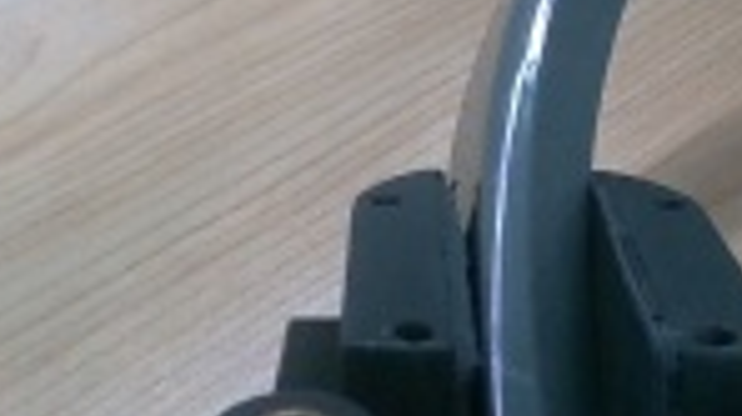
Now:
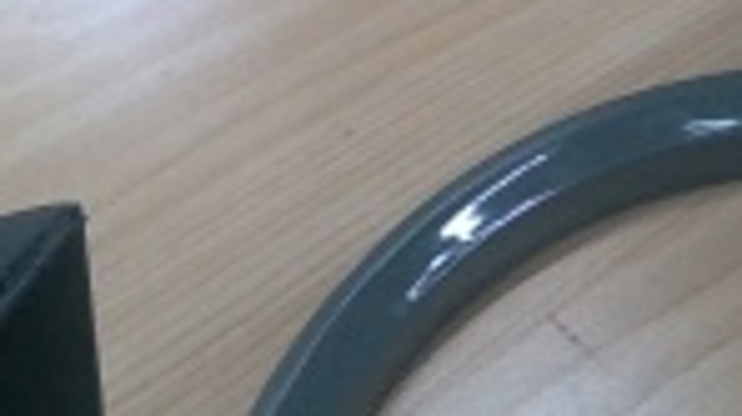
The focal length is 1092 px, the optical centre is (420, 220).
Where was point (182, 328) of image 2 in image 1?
[251, 164]
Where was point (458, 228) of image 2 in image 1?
hidden
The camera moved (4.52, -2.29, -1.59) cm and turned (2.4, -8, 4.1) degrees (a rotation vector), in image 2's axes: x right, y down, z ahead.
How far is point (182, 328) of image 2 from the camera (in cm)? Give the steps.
Same point in image 1: (251, 164)
Lens distortion: small
With the camera's turn undone = (251, 164) rotated by (-2.4, 8, -4.1) degrees = (403, 217)
Disparity in x = 403 - 182 = 221 px
Pixels from centre = 403 - 420 = -17 px
Depth = (focal length · move right - pixels from centre · move ahead) / disparity = (1092 · 4.52 - (-17) · (-1.59)) / 221 = (4935.84 - 27.03) / 221 = 4908.81 / 221 = 22.2 cm
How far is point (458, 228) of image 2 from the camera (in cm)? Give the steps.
Same point in image 1: hidden, so can't triangulate
Depth ≈ 21.5 cm
